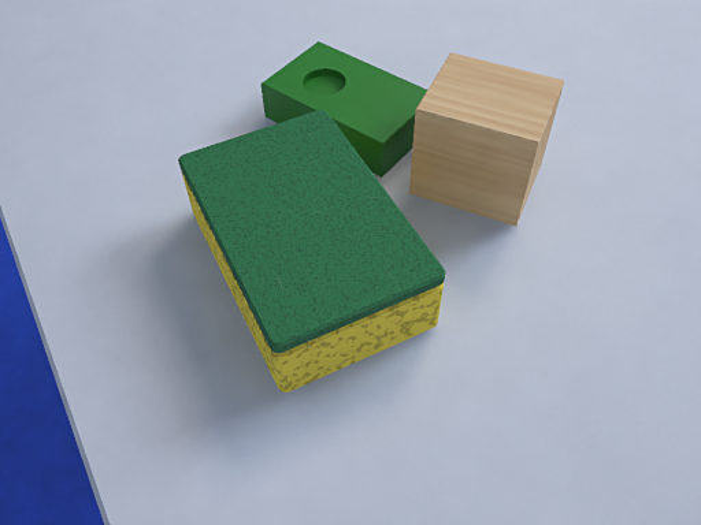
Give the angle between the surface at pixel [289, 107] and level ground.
89°
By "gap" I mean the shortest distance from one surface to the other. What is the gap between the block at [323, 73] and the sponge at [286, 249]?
0.010 metres
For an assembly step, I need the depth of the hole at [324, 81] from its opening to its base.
0.005 metres
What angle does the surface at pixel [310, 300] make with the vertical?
90°
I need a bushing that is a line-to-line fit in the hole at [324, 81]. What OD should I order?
0.022 metres
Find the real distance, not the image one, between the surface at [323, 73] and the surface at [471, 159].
0.105 metres
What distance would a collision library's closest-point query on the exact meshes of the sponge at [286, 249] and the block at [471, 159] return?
0.026 metres
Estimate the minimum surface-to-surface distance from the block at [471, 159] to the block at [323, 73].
0.007 metres
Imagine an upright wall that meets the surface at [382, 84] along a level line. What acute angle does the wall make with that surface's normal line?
0°
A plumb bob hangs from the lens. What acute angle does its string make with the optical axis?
38°
